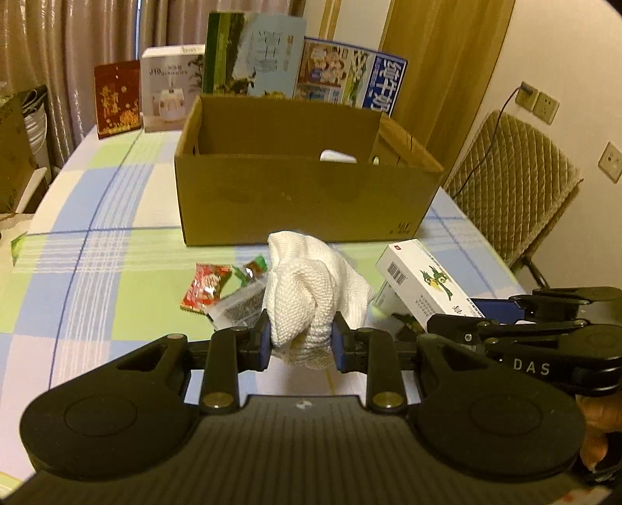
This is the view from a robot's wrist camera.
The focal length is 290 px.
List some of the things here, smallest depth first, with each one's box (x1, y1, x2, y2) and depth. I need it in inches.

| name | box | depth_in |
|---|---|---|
| white product box | [376, 239, 484, 329] | 7.9 |
| clear plastic packet | [204, 276, 267, 330] | 11.2 |
| brown cardboard box | [175, 95, 443, 246] | 11.5 |
| red candy packet | [180, 264, 233, 313] | 11.9 |
| white plastic object | [320, 150, 357, 163] | 18.8 |
| white product box | [141, 45, 205, 132] | 18.9 |
| beige quilted chair | [444, 110, 582, 286] | 29.5 |

